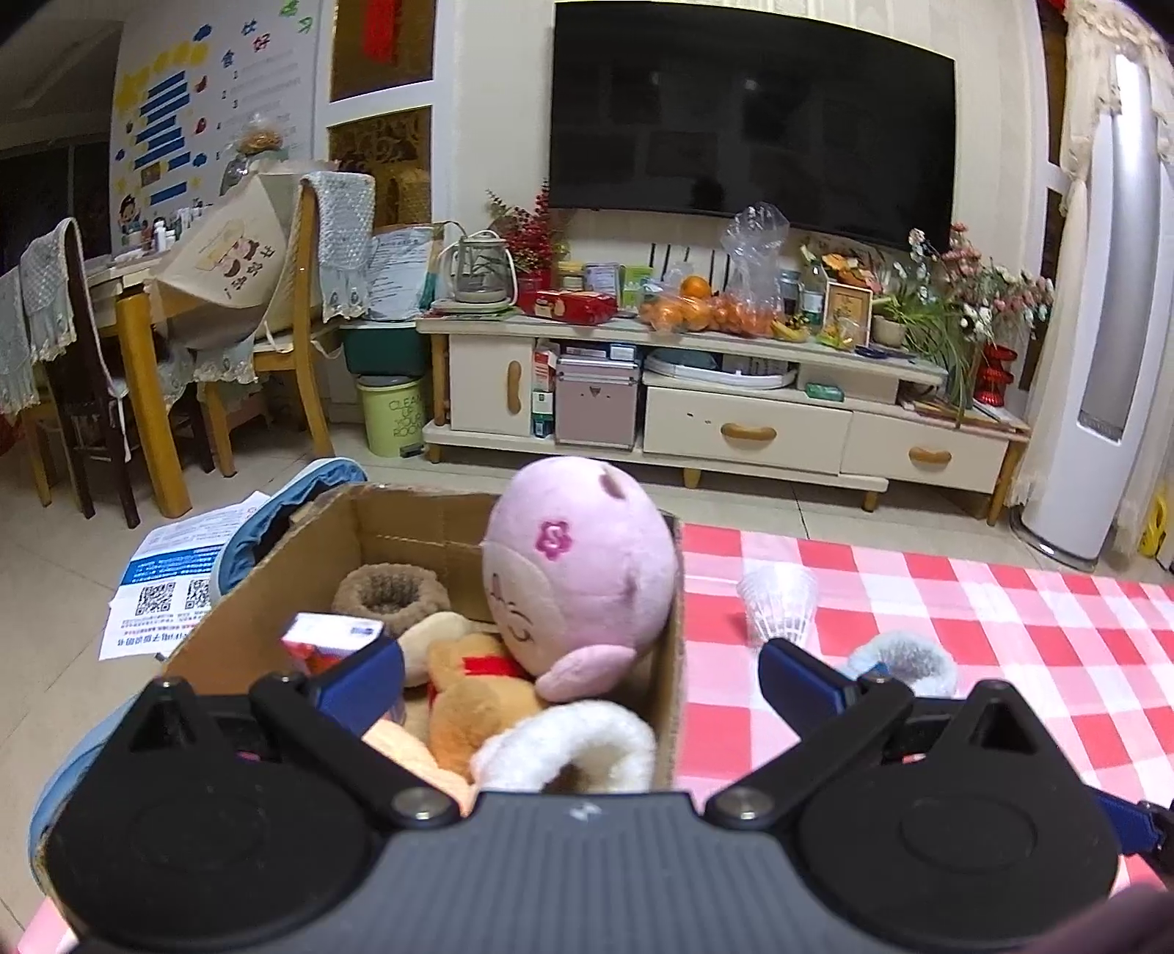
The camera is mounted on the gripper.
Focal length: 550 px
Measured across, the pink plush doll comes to 8 centimetres.
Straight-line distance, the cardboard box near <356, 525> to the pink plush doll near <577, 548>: 18 centimetres.
